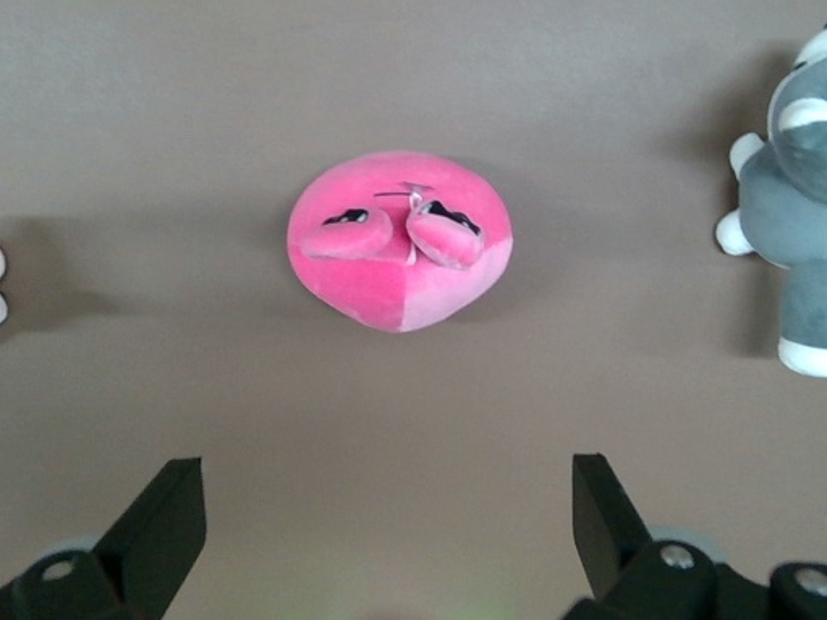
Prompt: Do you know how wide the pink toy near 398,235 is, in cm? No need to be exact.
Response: It's about 17 centimetres across.

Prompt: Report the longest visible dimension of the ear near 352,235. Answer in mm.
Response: Approximately 62 millimetres.

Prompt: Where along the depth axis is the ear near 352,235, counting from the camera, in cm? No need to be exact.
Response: Close to 41 centimetres.

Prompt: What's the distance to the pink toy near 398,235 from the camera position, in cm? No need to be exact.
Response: Roughly 45 centimetres from the viewpoint.

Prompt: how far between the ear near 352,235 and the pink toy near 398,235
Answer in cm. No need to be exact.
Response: It comes to 5 centimetres.

